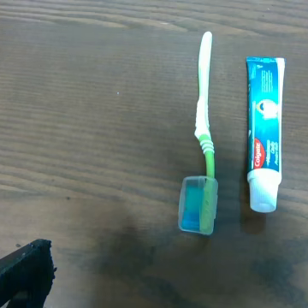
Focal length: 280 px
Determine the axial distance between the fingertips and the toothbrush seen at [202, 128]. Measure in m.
0.13 meters.
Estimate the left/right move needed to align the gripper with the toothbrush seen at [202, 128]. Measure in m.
0.02 meters right to line up with the toothbrush seen at [202, 128].
